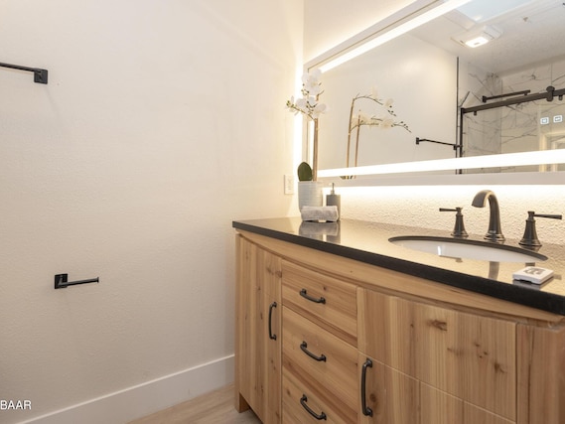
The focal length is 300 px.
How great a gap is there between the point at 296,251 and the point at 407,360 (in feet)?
1.47

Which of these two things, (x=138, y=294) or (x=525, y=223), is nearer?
(x=525, y=223)

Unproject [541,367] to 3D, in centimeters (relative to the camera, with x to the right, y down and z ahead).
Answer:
(39, 24, 47)

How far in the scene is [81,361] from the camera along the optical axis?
1237 mm

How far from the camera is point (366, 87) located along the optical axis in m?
1.52

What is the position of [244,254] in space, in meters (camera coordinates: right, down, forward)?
(-0.17, 0.19, 1.35)

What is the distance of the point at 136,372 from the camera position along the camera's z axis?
1369mm

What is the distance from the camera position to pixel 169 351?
1.46m

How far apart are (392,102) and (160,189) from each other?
116 centimetres

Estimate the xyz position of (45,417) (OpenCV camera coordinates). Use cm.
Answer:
(-95, 82, 116)

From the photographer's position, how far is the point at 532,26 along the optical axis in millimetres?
991

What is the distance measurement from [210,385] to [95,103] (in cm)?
147

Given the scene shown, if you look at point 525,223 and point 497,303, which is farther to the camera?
point 525,223

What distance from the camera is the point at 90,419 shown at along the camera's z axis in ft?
4.11

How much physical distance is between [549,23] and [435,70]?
36 centimetres

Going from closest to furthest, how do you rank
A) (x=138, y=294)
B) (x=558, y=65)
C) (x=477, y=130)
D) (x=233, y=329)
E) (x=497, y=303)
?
(x=497, y=303), (x=558, y=65), (x=477, y=130), (x=138, y=294), (x=233, y=329)

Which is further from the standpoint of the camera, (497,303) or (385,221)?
(385,221)

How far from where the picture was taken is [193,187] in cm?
150

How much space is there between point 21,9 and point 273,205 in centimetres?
137

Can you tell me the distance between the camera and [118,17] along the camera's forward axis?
1.29 meters

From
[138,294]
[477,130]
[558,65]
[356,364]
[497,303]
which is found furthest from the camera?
[138,294]

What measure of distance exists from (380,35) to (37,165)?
1.56 m

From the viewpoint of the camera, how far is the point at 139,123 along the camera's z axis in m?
1.34
